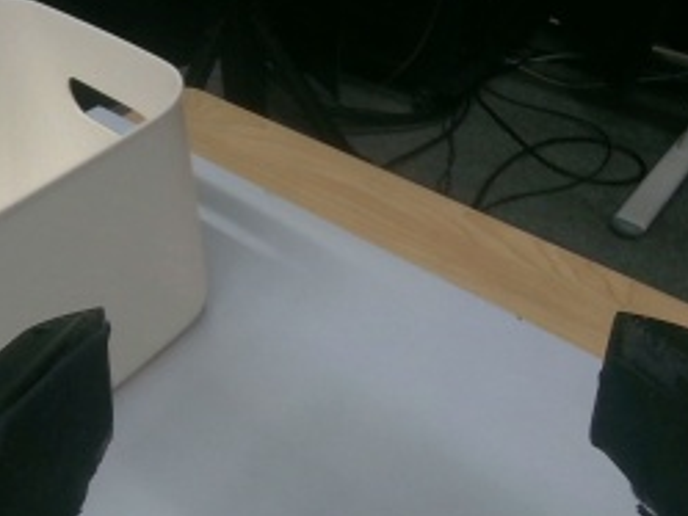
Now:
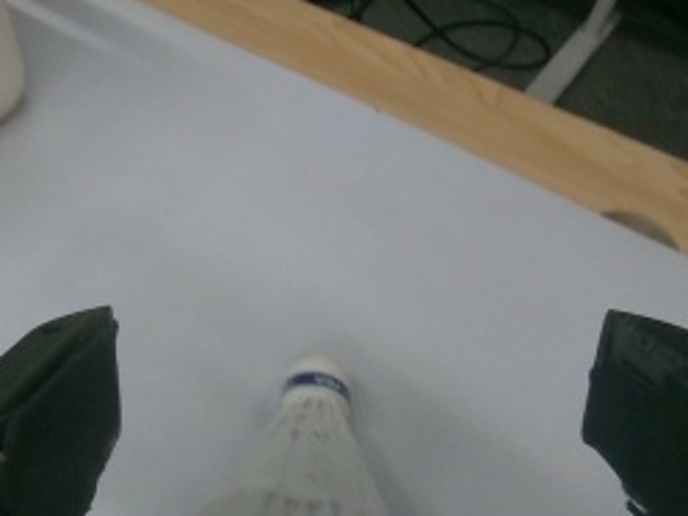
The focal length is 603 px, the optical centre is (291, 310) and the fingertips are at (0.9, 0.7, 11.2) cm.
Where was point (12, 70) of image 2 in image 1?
[198, 282]
